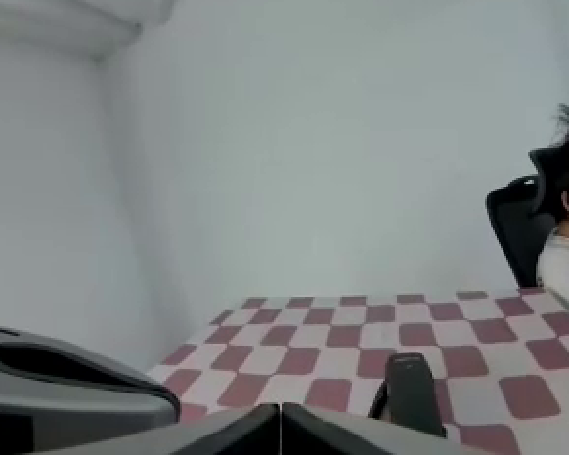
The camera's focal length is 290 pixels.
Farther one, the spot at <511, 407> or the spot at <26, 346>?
The farther one is the spot at <511, 407>.
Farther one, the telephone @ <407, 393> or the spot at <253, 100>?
The farther one is the spot at <253, 100>.
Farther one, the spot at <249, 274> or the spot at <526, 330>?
The farther one is the spot at <249, 274>.
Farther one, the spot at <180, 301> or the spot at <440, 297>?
The farther one is the spot at <180, 301>.
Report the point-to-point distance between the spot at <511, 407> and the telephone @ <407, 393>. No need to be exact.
I'd say 15 cm.
